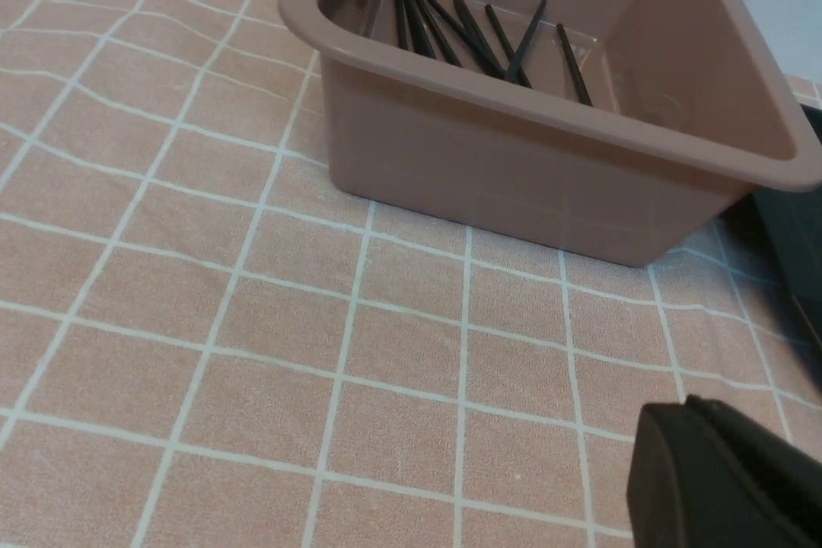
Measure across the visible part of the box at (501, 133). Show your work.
Real size ≈ 20.8 cm
Endpoints: (327, 133), (814, 133)
Size in the image = 814 - 327 = 487 px
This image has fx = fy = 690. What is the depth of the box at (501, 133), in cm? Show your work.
Distance = focal length · real size / size in the image = 690 · 20.8 / 487 = 29.5 cm
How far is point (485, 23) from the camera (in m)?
0.486
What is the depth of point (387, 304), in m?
0.283
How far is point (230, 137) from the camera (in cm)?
32.7
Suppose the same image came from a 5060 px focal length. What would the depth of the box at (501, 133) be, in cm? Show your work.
Distance = focal length · real size / size in the image = 5060 · 20.8 / 487 = 216.1 cm
